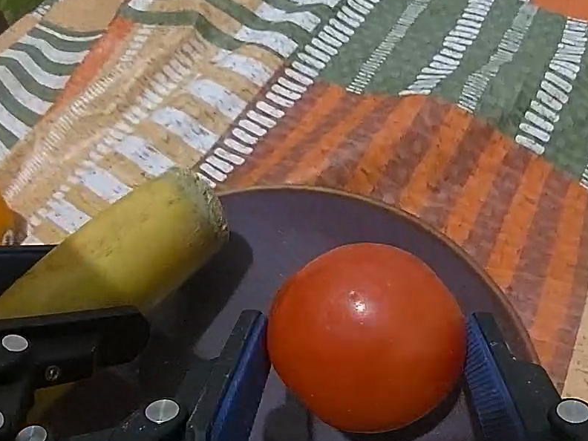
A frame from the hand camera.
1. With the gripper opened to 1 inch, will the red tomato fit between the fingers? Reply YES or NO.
NO
